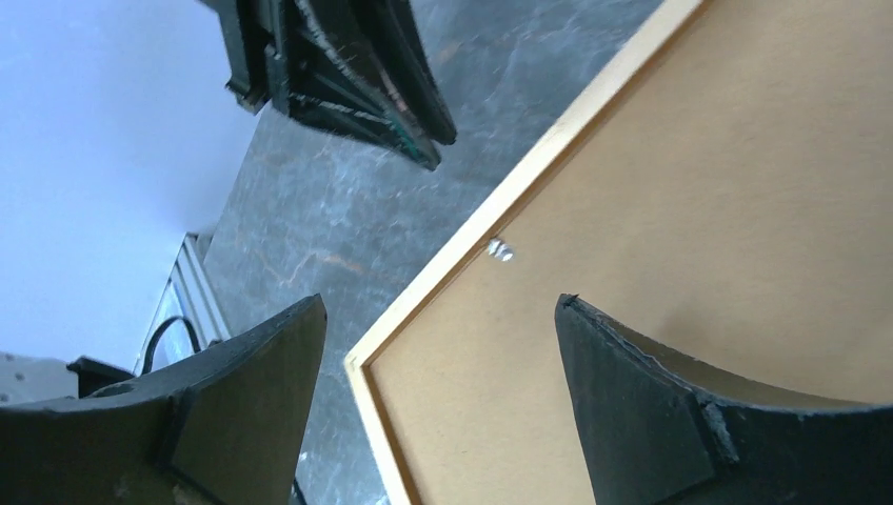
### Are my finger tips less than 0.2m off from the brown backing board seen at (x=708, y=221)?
Yes

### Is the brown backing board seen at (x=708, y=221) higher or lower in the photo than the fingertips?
Higher

